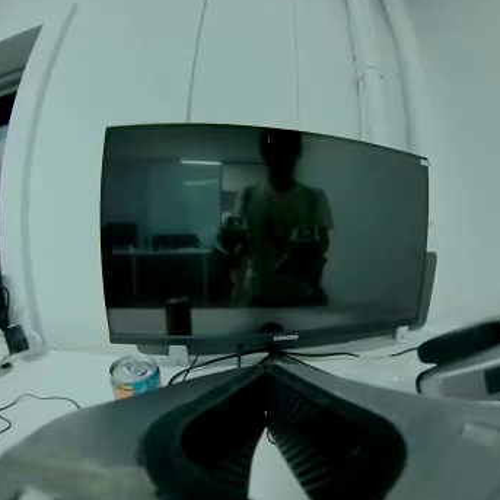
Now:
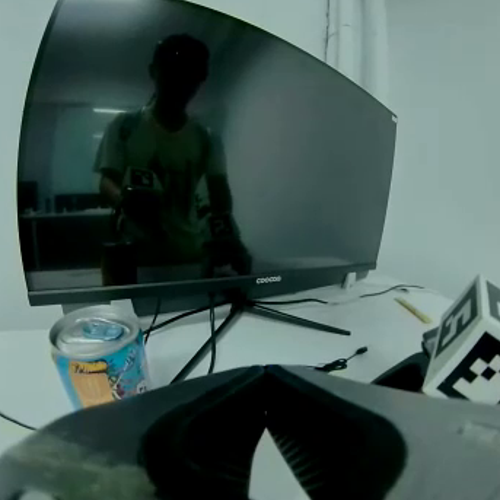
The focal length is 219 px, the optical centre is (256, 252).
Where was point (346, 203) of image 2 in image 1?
[368, 265]
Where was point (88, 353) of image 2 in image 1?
[125, 379]
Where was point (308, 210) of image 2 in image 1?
[323, 278]
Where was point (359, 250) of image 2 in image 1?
[392, 308]
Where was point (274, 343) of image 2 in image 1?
hidden
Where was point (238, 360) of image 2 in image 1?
hidden
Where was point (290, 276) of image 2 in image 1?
[309, 336]
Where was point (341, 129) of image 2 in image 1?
[355, 194]
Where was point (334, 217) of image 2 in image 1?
[355, 281]
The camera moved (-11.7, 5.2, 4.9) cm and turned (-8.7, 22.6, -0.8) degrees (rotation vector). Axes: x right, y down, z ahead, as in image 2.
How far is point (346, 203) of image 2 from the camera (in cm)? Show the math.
Match in image 1: (368, 265)
Lens distortion: too large to triangulate
Estimated depth ≈ 37.6 cm
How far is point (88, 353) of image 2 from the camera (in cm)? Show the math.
Match in image 1: (125, 379)
Lens distortion: too large to triangulate
Estimated depth ≈ 8.9 cm
